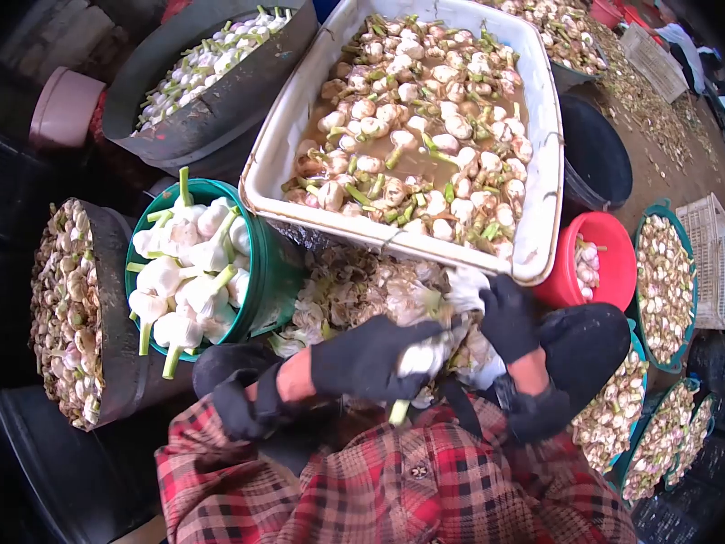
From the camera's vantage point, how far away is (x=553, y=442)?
23.1cm

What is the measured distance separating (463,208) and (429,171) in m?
0.094

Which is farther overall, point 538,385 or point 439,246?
point 439,246

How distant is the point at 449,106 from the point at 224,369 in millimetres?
601

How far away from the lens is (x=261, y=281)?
391 millimetres

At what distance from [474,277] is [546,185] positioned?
0.224 meters

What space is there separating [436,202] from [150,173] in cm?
117.5

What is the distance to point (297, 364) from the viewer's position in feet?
0.829

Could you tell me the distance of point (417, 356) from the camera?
0.830ft

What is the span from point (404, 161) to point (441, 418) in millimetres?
439

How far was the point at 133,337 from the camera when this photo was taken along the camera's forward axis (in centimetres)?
38.7

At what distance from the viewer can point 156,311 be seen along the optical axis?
1.195 feet

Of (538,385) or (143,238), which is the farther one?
(143,238)

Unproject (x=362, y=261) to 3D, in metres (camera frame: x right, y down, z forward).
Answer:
(-0.001, -0.024, 0.611)

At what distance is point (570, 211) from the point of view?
50.3 centimetres

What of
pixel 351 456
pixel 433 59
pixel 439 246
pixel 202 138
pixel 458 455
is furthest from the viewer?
pixel 433 59

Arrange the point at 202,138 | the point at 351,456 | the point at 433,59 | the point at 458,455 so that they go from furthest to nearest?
the point at 433,59 → the point at 202,138 → the point at 351,456 → the point at 458,455

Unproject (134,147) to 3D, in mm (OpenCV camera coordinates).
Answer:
(-473, -267, 390)

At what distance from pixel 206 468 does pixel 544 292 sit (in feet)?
2.365

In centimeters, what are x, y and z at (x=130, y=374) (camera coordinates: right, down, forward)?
(-46.2, 20.1, 38.2)

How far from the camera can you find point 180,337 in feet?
1.096

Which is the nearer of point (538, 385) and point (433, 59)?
point (538, 385)

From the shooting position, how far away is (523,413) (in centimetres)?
27.0
